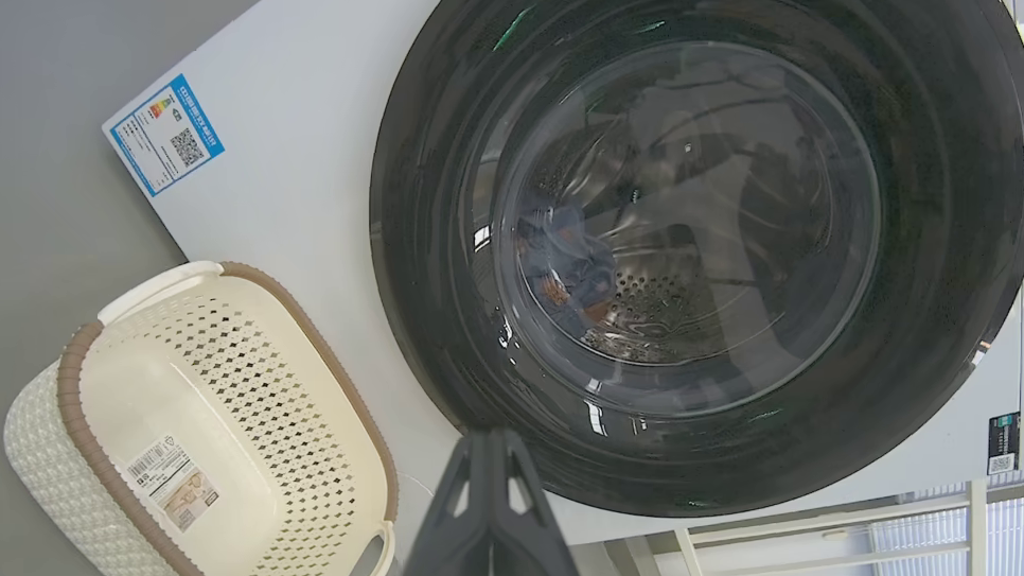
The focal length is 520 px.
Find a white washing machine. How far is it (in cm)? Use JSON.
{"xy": [780, 249], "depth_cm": 41.5}
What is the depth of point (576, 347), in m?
0.50
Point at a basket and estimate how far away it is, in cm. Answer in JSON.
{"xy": [200, 458], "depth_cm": 49.1}
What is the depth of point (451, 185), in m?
0.40
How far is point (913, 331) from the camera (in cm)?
36.4
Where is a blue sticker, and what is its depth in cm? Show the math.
Location: (168, 140)
Edges: (145, 102), (190, 172)
Apparent size = √((190 - 145)² + (172 - 102)²) = 83 px
True size ≈ 6.9 cm
Depth = focal length · true size / apparent size = 520 · 6.9 / 83 = 43.2 cm
